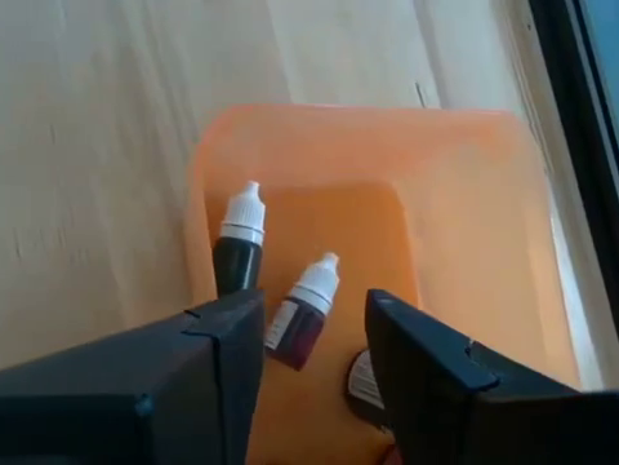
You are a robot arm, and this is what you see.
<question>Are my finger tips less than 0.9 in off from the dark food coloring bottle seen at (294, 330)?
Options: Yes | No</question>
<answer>No</answer>
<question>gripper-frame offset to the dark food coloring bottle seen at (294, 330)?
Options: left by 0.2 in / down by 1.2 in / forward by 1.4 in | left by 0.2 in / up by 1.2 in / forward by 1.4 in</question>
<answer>left by 0.2 in / down by 1.2 in / forward by 1.4 in</answer>
